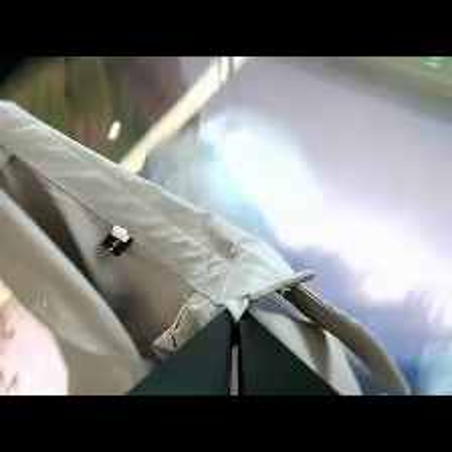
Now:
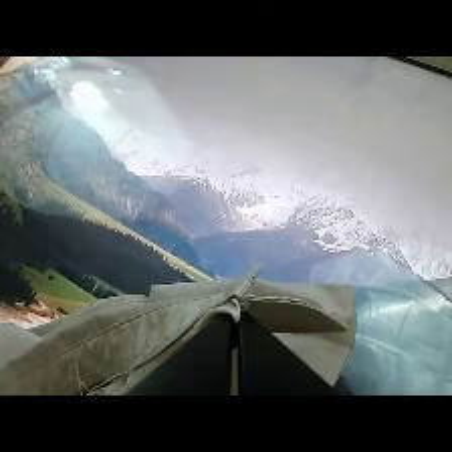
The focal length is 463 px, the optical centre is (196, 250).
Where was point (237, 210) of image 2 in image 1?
[362, 283]
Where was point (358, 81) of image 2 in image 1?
out of view
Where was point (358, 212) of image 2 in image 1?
out of view
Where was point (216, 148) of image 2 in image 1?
[350, 231]
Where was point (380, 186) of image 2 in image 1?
out of view
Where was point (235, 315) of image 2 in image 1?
on the gripper
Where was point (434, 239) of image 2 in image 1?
out of view
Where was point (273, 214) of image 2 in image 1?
[393, 290]
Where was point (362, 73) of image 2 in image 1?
out of view
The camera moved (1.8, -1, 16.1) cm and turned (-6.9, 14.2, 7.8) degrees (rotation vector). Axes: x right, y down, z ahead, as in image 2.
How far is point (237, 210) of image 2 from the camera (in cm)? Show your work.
Same point in image 1: (362, 283)
Lens distortion: small
With the camera's turn undone = (362, 283) rotated by (6.9, -14.2, -7.8) degrees = (240, 213)
Disparity in x = 240 - 237 = 3 px, too small to triangulate
Depth: about 52.6 cm
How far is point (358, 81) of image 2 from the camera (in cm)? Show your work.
Same point in image 1: out of view, so can't triangulate
Depth: about 59.9 cm
